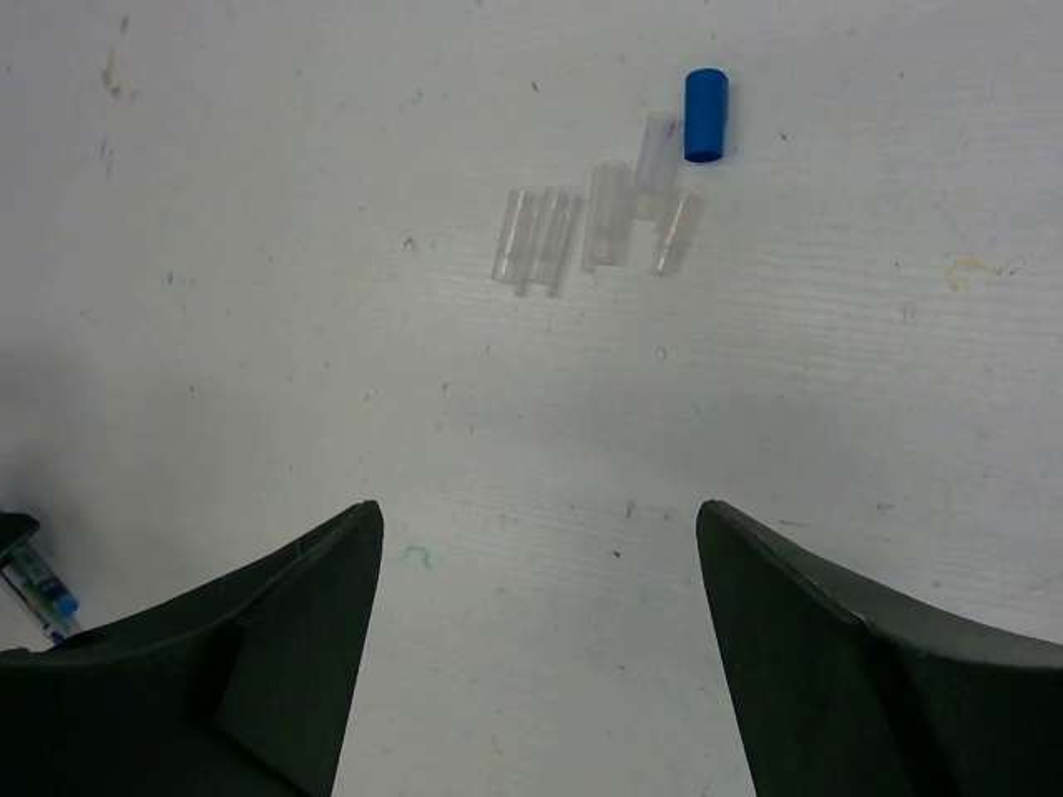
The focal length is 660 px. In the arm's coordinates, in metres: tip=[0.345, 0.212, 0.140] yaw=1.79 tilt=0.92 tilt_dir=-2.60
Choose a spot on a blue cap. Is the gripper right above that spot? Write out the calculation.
Blue cap: pixel (706, 83)
Going straight down, the gripper lands at: (661, 447)
Error right in the picture ≈ 0.020 m
Error up in the picture ≈ 0.138 m
Picture right, in the arm's axes = (cos(yaw), sin(yaw)) = (cos(1.79), sin(1.79)) = (-0.217, 0.976)
Picture up, in the arm's axes = (-sin(yaw), cos(yaw)) = (-0.976, -0.217)
Move = error right × picture right + error up × picture up = 0.020 × (-0.217, 0.976) + 0.138 × (-0.976, -0.217) = (-0.139, -0.010) m
Goal = tip + move = (0.345, 0.212) + (-0.139, -0.010) = (0.206, 0.202) m
Distance to move = √((-0.139)² + (-0.010)²) = 0.139 m
Lined up (within 0.02 m)? 0.139 ≥ 0.02, so no
